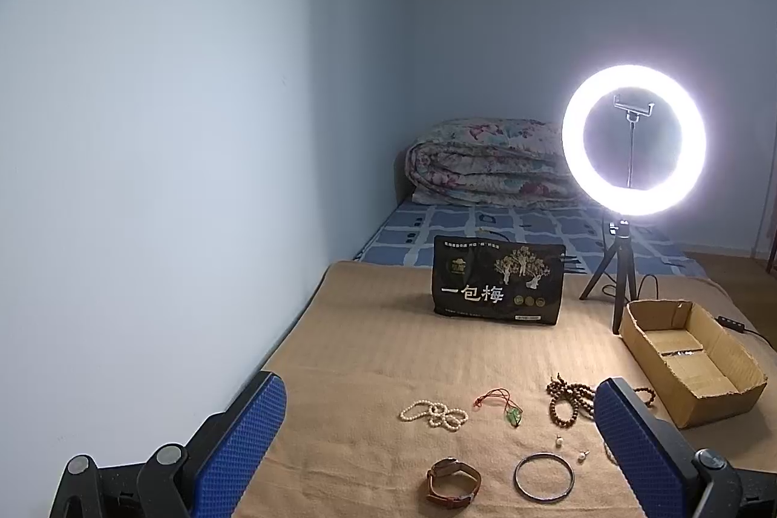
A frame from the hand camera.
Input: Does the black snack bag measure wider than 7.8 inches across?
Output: no
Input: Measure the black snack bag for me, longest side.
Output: Taking its longest dimension, the black snack bag measures about 9.2 inches.
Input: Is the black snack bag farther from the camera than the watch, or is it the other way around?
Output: From the camera's viewpoint, the farther of the black snack bag and the watch is the black snack bag.
